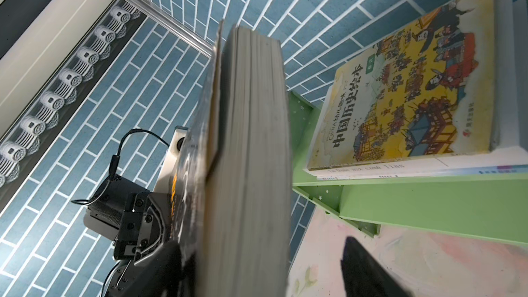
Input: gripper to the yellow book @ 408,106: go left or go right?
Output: right
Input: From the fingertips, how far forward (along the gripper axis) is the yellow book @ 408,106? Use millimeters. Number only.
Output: 167
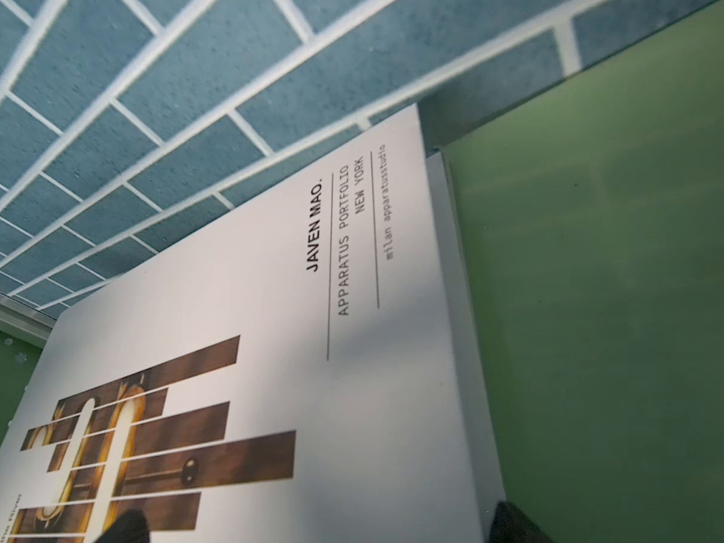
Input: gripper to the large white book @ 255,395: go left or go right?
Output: left
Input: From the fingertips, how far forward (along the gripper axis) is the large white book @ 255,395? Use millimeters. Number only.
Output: 67
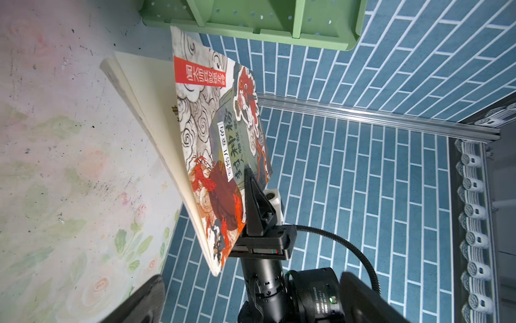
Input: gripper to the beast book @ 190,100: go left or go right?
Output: left
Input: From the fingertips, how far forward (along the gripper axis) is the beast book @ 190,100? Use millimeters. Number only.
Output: 81
